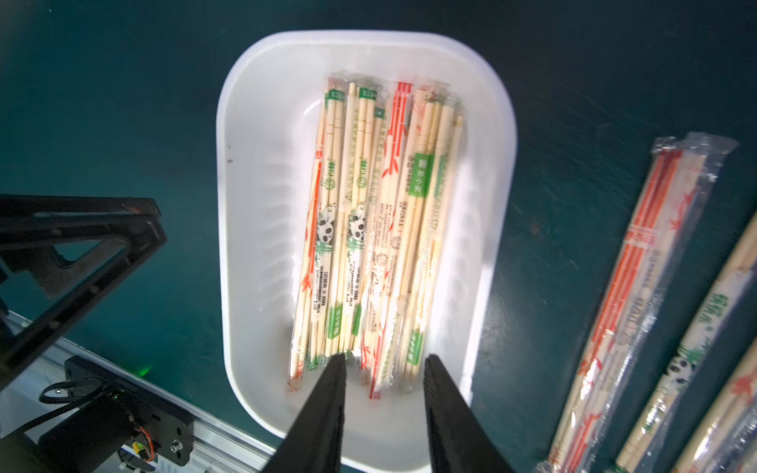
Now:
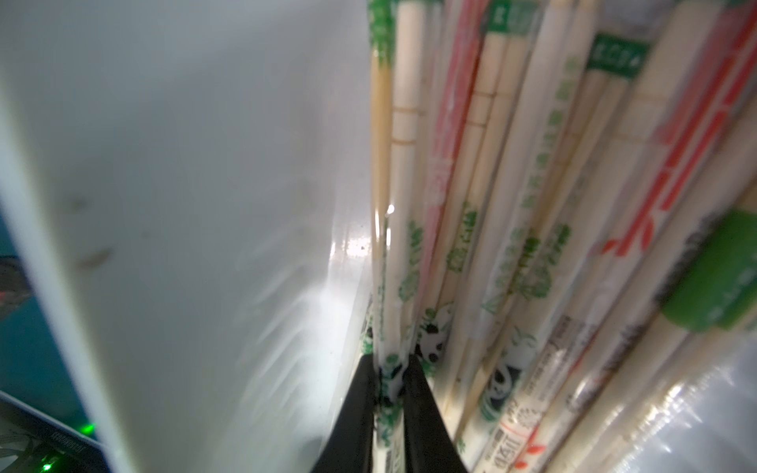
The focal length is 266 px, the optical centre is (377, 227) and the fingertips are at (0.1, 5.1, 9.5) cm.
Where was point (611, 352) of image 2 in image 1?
[399, 215]
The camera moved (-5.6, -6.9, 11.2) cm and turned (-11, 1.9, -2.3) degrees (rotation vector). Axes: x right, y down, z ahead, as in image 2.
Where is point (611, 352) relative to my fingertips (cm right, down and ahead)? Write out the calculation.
Match in image 1: (399, 215)
Lens distortion: small
Without the rotation = (399, 215) rotated by (11, -1.9, 2.3) degrees = (392, 164)
Disparity in x = 392 - 611 = -219 px
Pixels from centre = 392 - 377 = 15 px
Depth = (focal length * move right - pixels from centre * move ahead) / disparity = (266 * (-5.6) - 15 * 11.2) / (-219) = (-1489.6 - 168) / (-219) = -1657.6 / (-219) = 7.6 cm
Right of the camera ~ 6.7 cm
Down from the camera ~ 3.4 cm
Offset = (right, down, depth) - fingertips = (6.7, 3.4, 7.6) - (0.1, 5.1, 9.5) = (6.6, -1.7, -1.9) cm
Between the fingers? no
